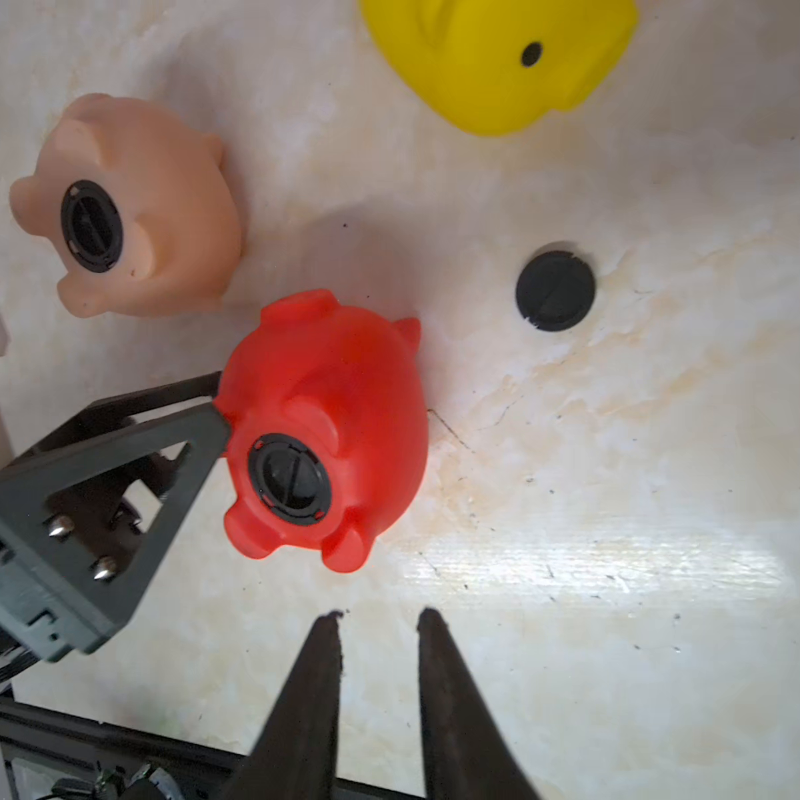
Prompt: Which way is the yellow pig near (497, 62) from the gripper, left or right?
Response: Right

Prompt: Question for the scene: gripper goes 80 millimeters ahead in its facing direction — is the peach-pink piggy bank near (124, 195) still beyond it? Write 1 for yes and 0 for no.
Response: 1

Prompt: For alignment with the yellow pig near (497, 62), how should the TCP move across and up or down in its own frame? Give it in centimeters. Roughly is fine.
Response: Right: 4 centimeters, then up: 11 centimeters

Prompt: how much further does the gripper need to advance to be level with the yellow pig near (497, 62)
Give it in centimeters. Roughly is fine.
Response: 13 centimeters

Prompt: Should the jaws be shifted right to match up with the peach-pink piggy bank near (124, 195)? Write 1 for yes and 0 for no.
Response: 0

